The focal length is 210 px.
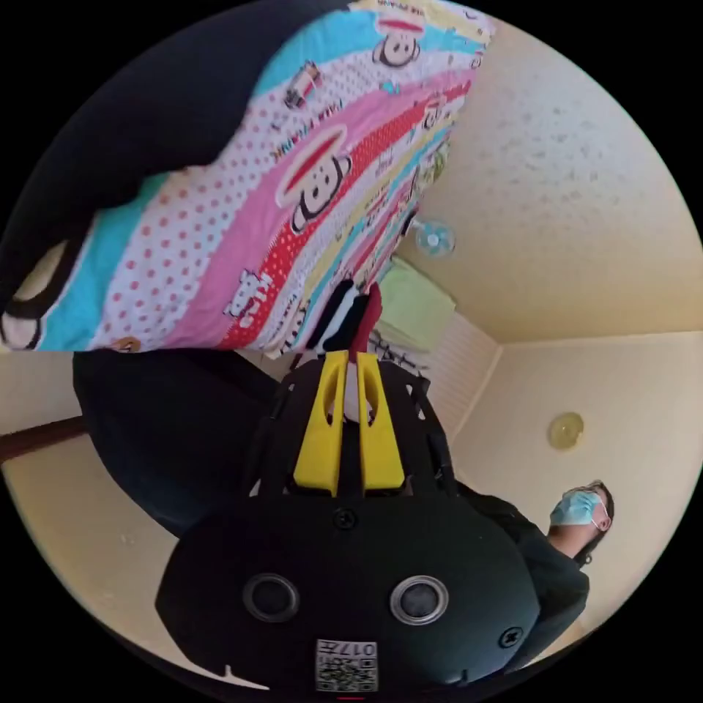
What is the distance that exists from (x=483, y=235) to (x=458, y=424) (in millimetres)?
2585

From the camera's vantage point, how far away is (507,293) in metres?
1.638

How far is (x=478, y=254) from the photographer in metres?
1.458

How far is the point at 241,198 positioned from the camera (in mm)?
160

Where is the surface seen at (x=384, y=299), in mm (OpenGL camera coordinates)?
(340, 648, -2207)

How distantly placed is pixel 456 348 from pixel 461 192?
82.88 inches

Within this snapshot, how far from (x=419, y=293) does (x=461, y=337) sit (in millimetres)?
991

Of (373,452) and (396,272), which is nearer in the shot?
(373,452)

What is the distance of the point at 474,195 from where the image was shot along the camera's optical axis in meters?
0.958

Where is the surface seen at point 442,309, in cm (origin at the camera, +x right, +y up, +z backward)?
(109.4, 60.8, -237.3)

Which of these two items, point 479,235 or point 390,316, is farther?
point 390,316

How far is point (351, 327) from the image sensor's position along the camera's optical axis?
828 millimetres

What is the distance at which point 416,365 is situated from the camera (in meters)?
2.678

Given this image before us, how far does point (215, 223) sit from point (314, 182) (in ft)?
0.630

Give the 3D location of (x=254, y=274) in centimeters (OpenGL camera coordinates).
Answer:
(-14.4, 12.1, -26.5)

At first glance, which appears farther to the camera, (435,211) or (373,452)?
(435,211)

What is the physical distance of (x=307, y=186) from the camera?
0.247 m

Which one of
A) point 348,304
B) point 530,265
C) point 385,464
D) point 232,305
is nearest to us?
point 385,464

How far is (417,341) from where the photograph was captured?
2.357m

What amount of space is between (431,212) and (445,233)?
0.251 metres

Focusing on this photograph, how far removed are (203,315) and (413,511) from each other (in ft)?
0.895

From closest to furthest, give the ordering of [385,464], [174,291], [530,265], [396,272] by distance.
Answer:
[385,464]
[174,291]
[530,265]
[396,272]

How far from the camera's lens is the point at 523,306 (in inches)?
64.11
